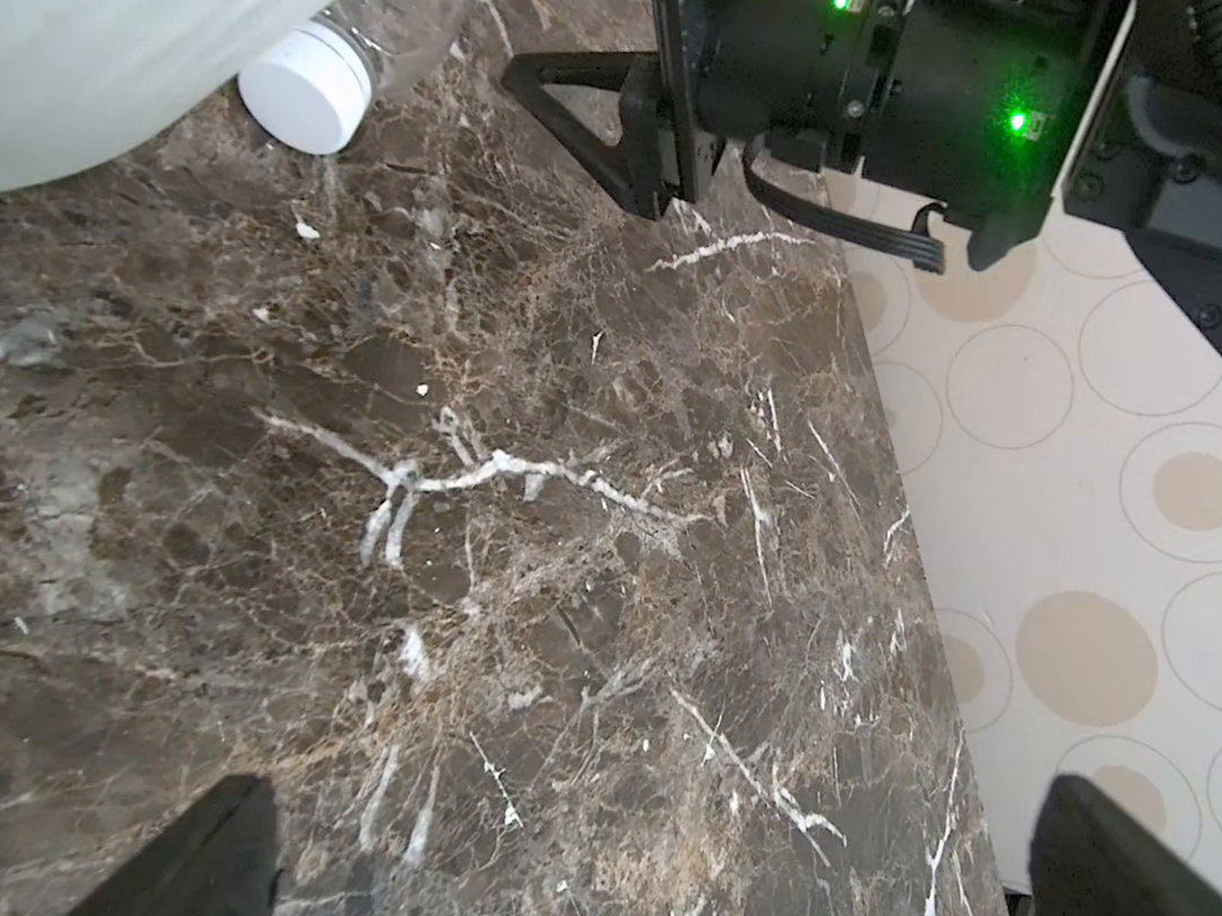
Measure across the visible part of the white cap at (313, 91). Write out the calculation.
True span ≈ 3.5 cm
Edges: (265, 129), (361, 55)
Span in pixels = √((361 − 265)² + (129 − 55)²) = 121 px
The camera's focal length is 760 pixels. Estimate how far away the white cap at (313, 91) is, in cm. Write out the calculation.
Distance from the camera = focal length × true span / span in pixels = 760 × 3.5 / 121 = 22.0 cm
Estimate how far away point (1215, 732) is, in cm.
59.6
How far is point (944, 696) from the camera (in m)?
0.60
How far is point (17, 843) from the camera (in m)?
0.14
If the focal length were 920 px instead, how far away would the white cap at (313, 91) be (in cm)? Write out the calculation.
Distance from the camera = focal length × true span / span in pixels = 920 × 3.5 / 121 = 26.6 cm
